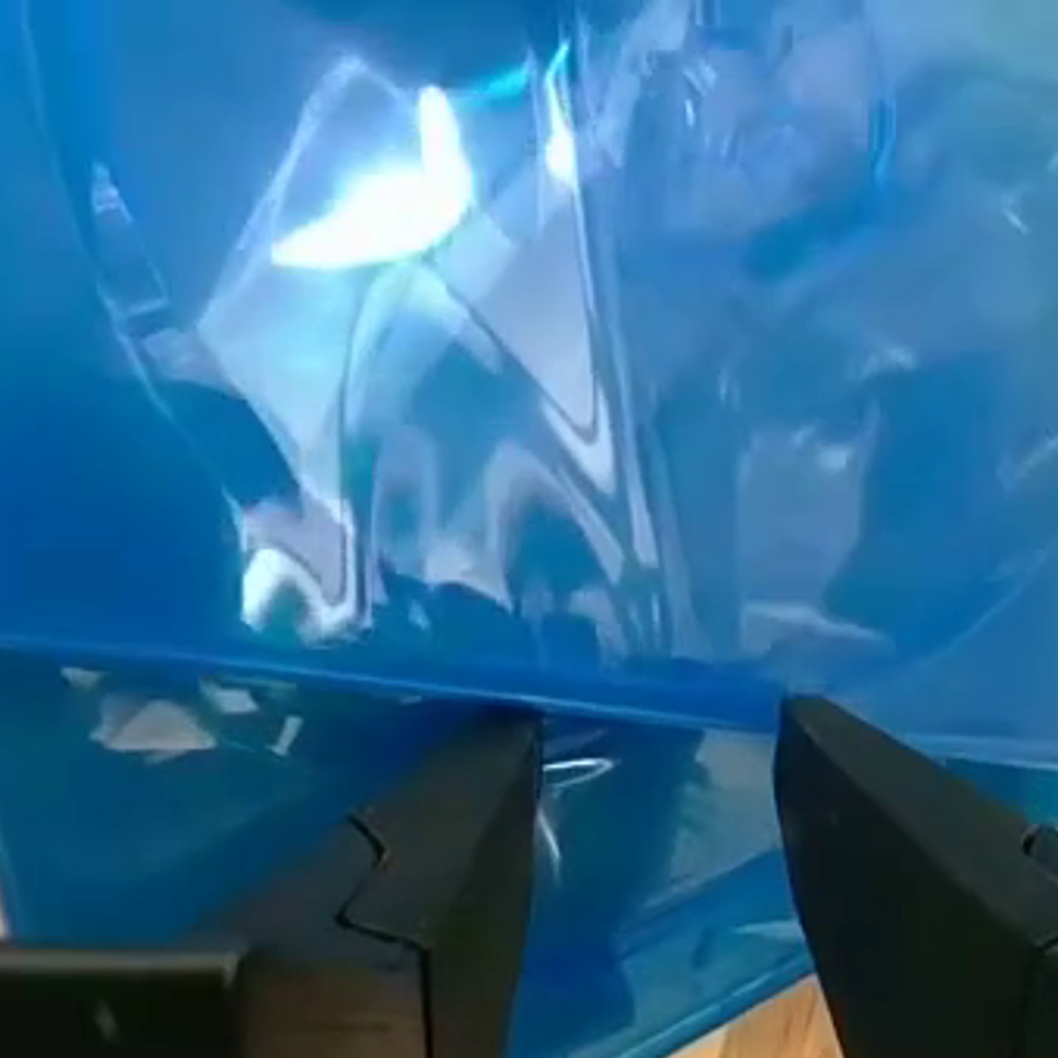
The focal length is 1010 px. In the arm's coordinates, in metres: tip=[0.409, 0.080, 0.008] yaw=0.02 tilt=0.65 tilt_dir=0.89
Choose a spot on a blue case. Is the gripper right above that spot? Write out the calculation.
Blue case: at (656, 360)
Going straight down, the gripper lands at: (640, 744)
Offset right in the image ≈ 0.002 m
Offset up in the image ≈ 0.045 m
Image right, in the arm's axes = (cos(yaw), sin(yaw)) = (cos(0.02), sin(0.02)) = (1.000, 0.020)
Image up, in the arm's axes = (-sin(yaw), cos(yaw)) = (-0.020, 1.000)
Move = offset right × image right + offset up × image up = 0.002 × (1.000, 0.020) + 0.045 × (-0.020, 1.000) = (0.001, 0.045) m
Goal = tip + move = (0.409, 0.080) + (0.001, 0.045) = (0.410, 0.125) m
Length of the move = √(0.001² + 0.045²) = 0.045 m
Lined up (within 0.02 m)? 0.045 ≥ 0.02, so no
